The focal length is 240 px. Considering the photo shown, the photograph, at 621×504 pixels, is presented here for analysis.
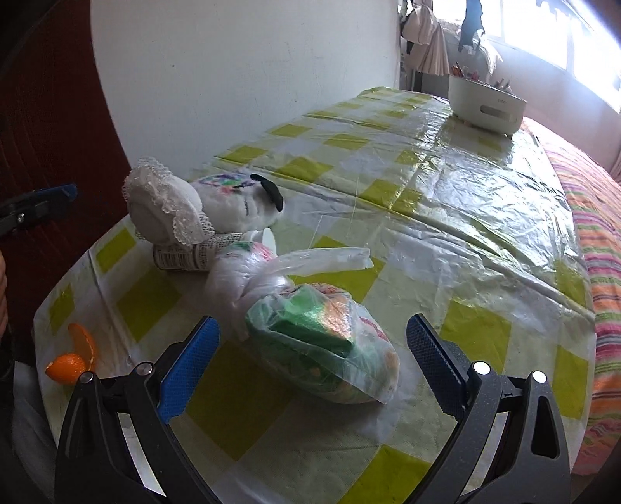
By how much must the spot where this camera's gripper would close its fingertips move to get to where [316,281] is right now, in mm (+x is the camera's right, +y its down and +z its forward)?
(2, -18, 32)

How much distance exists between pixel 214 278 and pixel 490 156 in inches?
17.24

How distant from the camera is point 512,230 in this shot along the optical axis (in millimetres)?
180

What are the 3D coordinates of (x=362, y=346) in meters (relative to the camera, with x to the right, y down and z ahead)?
(0.019, 0.035, 0.086)

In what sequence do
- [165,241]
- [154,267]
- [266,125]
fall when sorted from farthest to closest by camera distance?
[266,125], [154,267], [165,241]

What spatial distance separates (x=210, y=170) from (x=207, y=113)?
273 mm

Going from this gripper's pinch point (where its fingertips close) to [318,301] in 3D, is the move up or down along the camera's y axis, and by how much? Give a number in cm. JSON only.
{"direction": "up", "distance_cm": 1.9}

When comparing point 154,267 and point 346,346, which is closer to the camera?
point 346,346

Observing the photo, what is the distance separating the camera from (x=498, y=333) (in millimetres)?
118

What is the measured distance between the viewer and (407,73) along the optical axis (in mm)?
1167

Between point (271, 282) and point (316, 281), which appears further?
point (316, 281)

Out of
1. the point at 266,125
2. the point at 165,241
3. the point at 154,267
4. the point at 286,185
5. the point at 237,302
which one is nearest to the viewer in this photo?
the point at 237,302

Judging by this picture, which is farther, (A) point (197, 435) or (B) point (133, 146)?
(B) point (133, 146)

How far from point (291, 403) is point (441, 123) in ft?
1.805

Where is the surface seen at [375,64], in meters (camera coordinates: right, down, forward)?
(0.308, -0.920, 0.857)

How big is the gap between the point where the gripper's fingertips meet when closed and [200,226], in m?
0.092

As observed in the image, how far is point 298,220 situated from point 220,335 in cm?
11.5

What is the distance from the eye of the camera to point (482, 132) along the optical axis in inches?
15.17

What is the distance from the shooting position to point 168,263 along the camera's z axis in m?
0.158

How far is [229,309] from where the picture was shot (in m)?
0.105

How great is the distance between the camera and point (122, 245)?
0.675 ft

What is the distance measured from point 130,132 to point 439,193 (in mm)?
530

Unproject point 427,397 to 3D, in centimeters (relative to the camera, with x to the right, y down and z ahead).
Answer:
(6.3, 7.8, 10.2)

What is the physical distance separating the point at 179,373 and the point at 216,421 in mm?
58

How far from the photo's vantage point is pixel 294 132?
14.26 inches

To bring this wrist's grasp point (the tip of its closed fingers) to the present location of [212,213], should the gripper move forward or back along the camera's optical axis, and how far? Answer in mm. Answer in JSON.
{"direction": "forward", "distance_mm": 28}

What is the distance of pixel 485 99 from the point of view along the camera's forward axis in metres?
0.332
